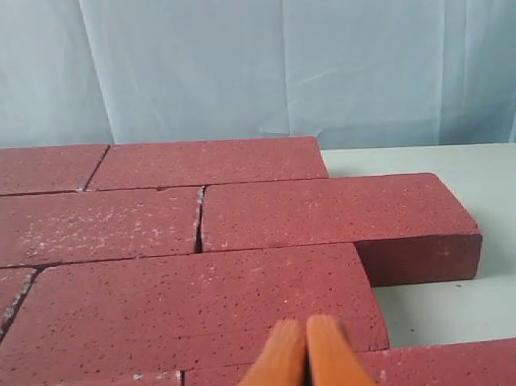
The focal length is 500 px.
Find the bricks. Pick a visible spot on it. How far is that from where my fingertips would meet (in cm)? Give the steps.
Where the fingertips would meet: pixel (308, 354), depth ~ 12.0 cm
Bricks: pixel (181, 306), depth ~ 33.9 cm
Forward = object depth - fingertip depth = 33.9 - 12.0 = 21.9 cm
Right of the fingertips ~ -8.7 cm
Down from the fingertips ~ 2.5 cm
Distance = sqrt(forward**2 + right**2 + down**2) = sqrt(21.9**2 + (-8.7)**2 + 2.5**2) = 23.7 cm
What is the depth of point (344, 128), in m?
0.73
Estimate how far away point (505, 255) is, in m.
0.48
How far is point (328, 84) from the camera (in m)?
0.69
